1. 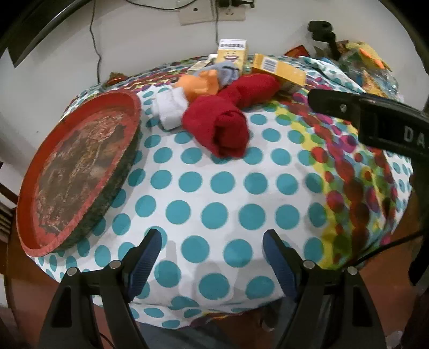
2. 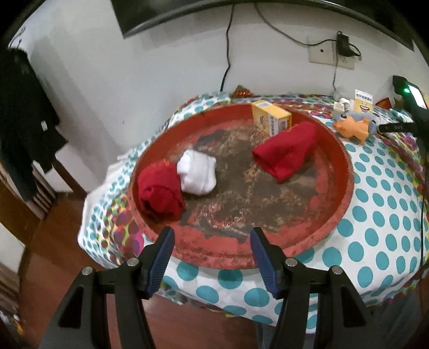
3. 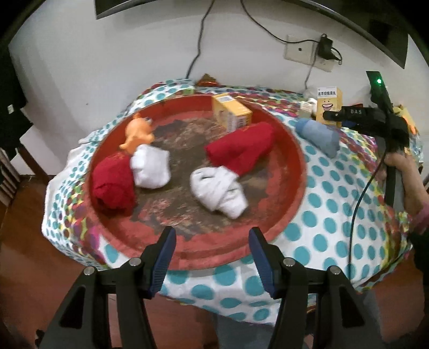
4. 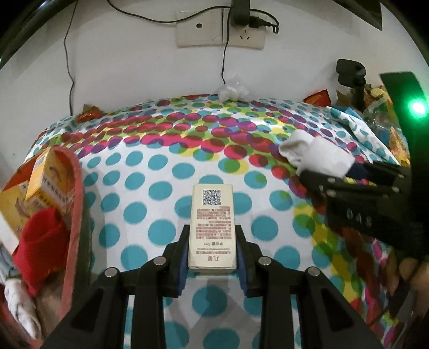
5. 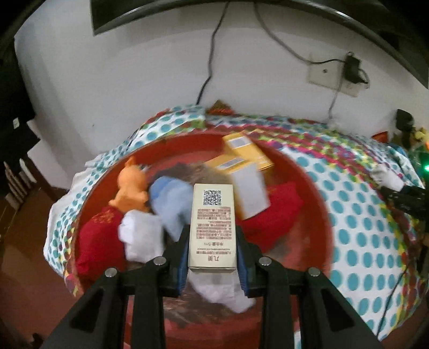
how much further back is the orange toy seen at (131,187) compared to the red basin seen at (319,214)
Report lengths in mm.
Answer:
26
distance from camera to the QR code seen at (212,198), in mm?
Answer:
112
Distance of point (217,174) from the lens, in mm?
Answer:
153
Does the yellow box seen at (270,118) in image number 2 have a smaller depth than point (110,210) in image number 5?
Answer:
no
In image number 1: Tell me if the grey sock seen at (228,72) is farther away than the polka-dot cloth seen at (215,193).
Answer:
yes
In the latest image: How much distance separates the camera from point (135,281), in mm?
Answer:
64
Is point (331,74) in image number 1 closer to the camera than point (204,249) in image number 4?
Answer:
no
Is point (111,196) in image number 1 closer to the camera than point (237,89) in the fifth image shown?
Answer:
yes
